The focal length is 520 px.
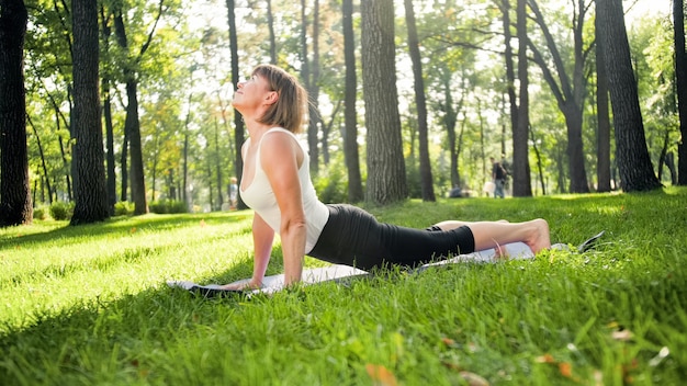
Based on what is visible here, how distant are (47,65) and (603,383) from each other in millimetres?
22514

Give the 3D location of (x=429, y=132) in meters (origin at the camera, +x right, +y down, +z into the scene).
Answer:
(6.98, -4.93, 42.50)

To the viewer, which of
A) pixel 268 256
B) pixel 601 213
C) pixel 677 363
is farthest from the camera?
pixel 601 213

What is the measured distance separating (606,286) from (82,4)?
14.0 metres

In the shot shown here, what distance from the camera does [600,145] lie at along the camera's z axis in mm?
18266

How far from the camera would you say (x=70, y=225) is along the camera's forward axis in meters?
13.1

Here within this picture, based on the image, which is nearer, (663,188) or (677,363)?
(677,363)

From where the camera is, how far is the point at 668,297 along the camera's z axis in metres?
2.10

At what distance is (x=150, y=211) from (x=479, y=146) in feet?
111

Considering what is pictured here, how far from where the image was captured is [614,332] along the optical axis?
181 cm

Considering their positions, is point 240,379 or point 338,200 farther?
point 338,200

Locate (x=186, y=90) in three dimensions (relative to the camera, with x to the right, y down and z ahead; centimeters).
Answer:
(-1209, -788, 4028)

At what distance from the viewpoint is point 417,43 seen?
17.2m

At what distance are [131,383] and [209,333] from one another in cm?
72

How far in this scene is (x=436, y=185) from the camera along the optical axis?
33.3m

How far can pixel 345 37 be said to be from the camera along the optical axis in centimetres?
1708

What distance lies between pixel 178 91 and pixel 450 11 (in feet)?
81.4

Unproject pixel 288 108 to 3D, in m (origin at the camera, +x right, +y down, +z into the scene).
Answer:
(-0.41, -0.63, 3.89)

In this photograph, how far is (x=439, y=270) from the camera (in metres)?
3.67

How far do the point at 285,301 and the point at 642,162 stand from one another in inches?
435

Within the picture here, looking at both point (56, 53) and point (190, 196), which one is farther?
point (190, 196)

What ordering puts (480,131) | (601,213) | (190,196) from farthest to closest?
1. (190,196)
2. (480,131)
3. (601,213)

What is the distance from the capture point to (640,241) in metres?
4.18
